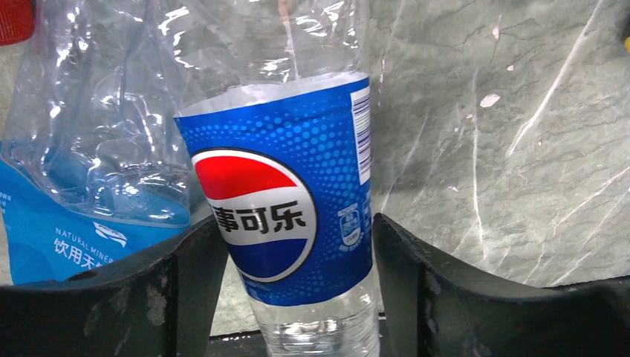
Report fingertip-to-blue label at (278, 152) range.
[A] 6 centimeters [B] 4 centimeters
A
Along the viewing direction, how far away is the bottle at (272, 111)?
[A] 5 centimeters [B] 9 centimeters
B
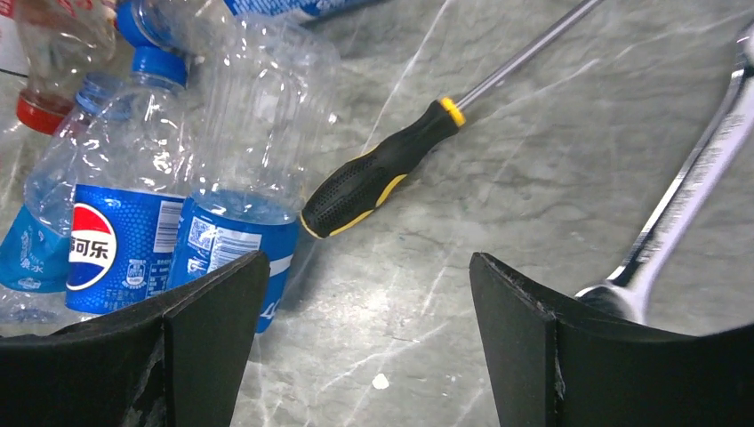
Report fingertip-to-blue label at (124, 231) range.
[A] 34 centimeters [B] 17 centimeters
B
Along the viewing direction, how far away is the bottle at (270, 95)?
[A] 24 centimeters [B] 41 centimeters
A
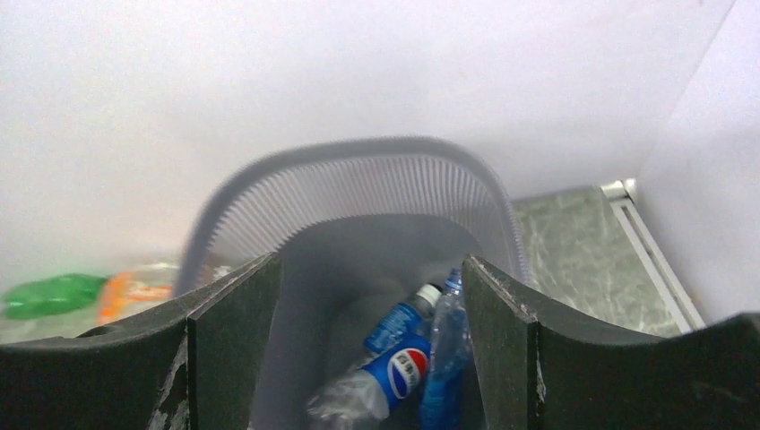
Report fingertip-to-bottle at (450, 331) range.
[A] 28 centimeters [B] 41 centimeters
A
